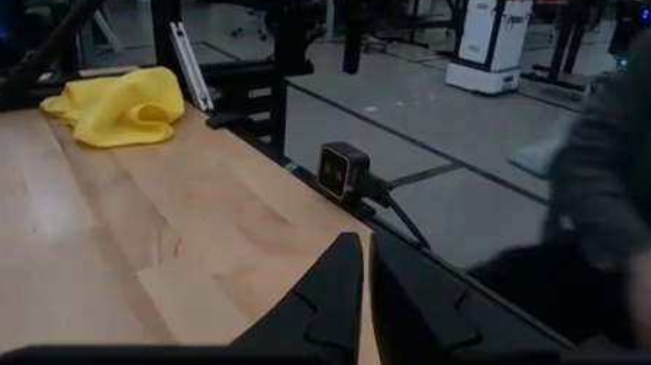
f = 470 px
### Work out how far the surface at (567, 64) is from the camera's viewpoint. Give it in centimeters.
445.9 cm

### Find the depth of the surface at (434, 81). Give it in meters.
4.391 m

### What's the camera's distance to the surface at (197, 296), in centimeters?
33.4 cm

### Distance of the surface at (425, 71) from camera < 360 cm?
no

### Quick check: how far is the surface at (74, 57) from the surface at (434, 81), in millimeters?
3972 mm

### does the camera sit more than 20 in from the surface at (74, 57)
yes

